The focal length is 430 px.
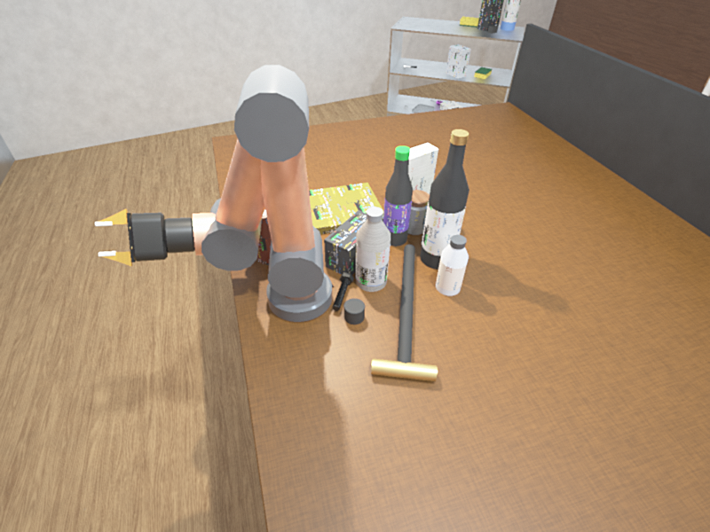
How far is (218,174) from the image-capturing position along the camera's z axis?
123.7 centimetres

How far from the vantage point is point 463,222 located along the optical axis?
3.526 ft

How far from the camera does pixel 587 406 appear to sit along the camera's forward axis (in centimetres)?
70.1

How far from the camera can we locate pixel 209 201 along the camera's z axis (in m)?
2.29

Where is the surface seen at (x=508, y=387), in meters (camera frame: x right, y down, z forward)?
(0.262, 0.208, 0.725)

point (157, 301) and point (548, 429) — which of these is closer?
point (548, 429)

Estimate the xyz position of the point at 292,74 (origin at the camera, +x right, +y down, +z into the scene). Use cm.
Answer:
(-9.1, -27.9, 61.9)

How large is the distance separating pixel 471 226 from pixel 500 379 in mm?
441

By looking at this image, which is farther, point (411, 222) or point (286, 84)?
point (411, 222)

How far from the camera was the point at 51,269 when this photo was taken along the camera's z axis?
74.00 inches

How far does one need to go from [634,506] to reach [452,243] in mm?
482

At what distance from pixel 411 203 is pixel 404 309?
0.838ft

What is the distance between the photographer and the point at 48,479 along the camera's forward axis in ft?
4.03

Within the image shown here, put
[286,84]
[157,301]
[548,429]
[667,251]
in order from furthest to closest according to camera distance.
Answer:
[157,301] > [667,251] > [548,429] > [286,84]

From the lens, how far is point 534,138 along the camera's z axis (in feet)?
4.70

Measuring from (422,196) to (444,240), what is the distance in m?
0.15

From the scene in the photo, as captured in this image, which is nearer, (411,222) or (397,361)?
(397,361)

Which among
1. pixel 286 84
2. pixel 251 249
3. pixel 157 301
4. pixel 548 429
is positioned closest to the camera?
pixel 286 84

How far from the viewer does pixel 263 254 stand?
925 millimetres

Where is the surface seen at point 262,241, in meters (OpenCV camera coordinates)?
(-0.196, -0.051, 0.899)

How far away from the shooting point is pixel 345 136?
56.34 inches

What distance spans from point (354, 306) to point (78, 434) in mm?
1097

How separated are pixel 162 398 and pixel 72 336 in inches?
19.58
